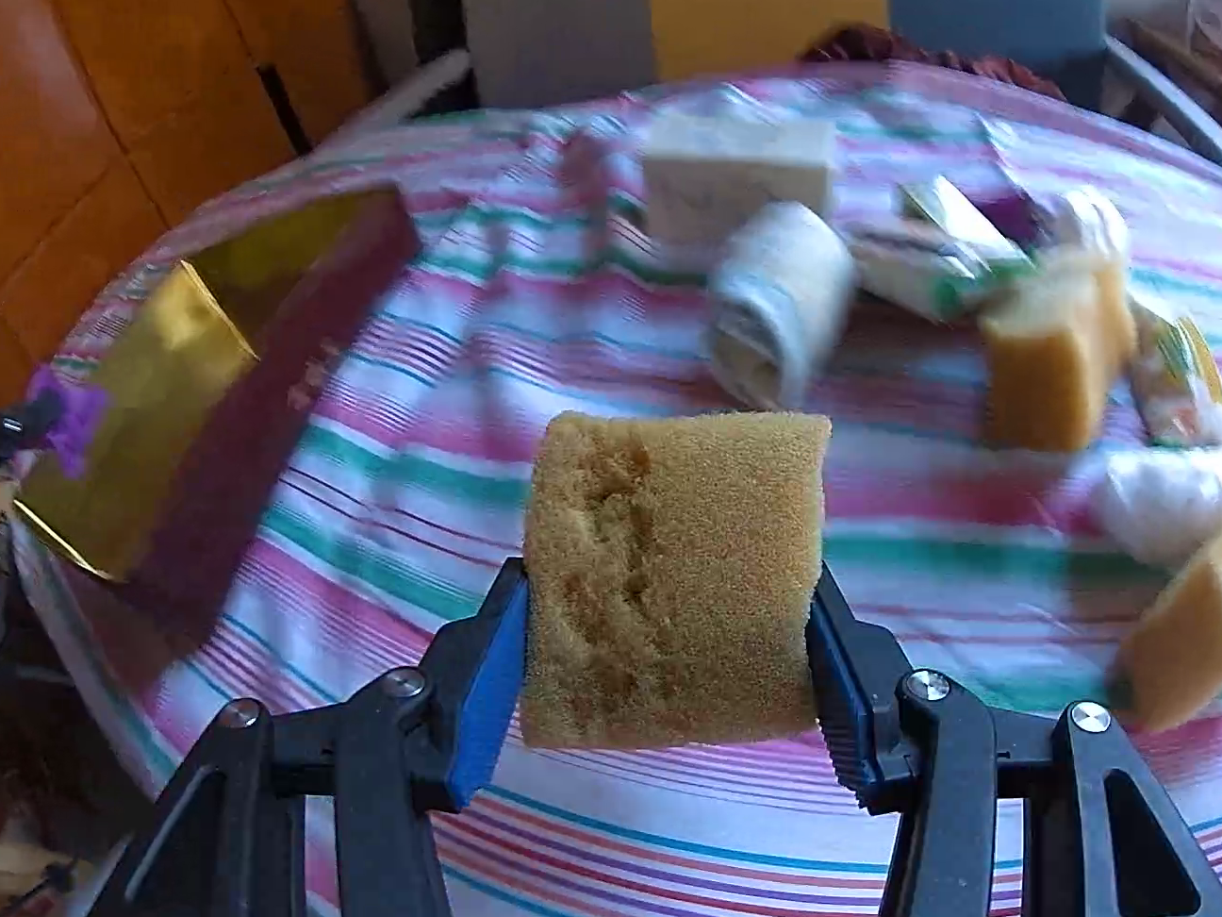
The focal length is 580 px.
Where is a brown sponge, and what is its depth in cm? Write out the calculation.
Position in the image: (674, 548)
Opposite edges: (529, 577), (816, 582)
Size in pixels = √((816 − 529)² + (582 − 577)²) = 287 px
Physical size ≈ 5.5 cm
Distance from the camera = focal length × physical size ÷ size in pixels = 580 × 5.5 ÷ 287 = 11.1 cm
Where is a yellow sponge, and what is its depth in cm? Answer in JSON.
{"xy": [1056, 340], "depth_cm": 15.5}
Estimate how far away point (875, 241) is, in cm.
21.7
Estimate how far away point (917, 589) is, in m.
0.162
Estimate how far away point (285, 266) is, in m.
0.373
